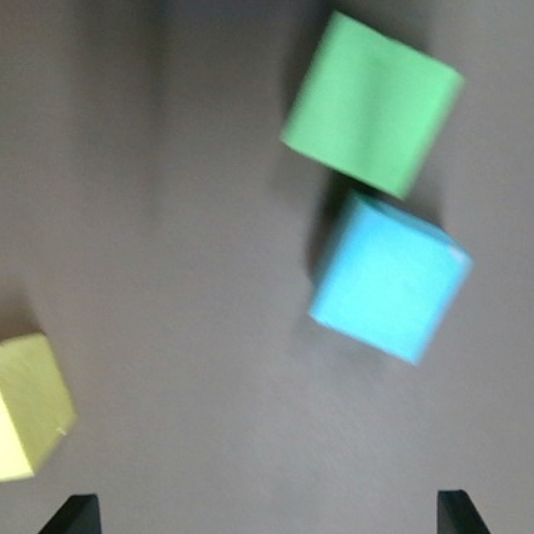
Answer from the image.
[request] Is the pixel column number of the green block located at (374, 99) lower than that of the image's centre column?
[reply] No.
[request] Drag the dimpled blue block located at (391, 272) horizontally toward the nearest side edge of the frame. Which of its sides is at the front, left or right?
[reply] Right.
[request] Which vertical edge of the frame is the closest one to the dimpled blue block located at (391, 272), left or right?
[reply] Right.
